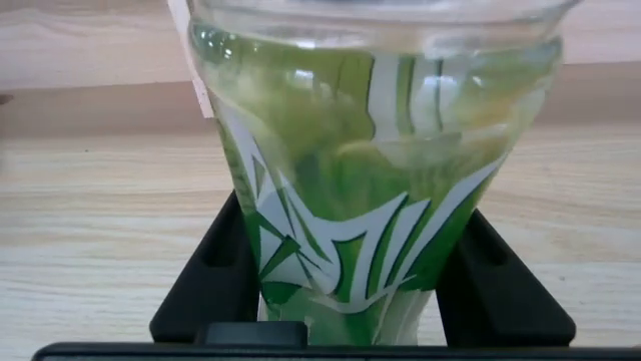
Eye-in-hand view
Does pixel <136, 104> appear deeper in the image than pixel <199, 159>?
yes
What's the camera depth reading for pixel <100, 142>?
about 347 mm
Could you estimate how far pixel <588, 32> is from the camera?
about 353 mm
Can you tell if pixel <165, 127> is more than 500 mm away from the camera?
no
